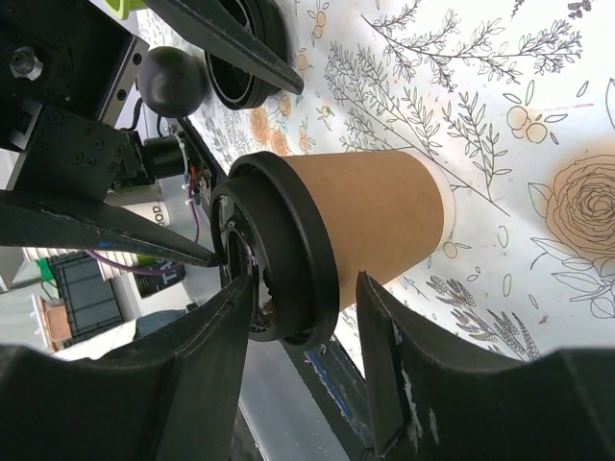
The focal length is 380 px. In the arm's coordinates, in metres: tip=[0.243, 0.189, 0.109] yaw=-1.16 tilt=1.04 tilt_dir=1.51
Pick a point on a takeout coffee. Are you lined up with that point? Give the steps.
Takeout coffee: at (369, 215)
Spot straight below the gripper: (359, 263)
Gap right in the picture ≈ -0.004 m
Gap up in the picture ≈ 0.018 m
Picture right, in the arm's axes = (cos(yaw), sin(yaw)) = (cos(-1.16), sin(-1.16)) = (0.399, -0.917)
Picture up, in the arm's axes = (-sin(yaw), cos(yaw)) = (0.917, 0.399)
Move = gap right · picture right + gap up · picture up = -0.004 · (0.399, -0.917) + 0.018 · (0.917, 0.399) = (0.015, 0.011) m
Target = tip + move = (0.243, 0.189) + (0.015, 0.011) = (0.258, 0.200) m
Distance to move = √(0.015² + 0.011²) = 0.019 m
Lined up (within 0.02 m)? 0.019 < 0.02, so yes
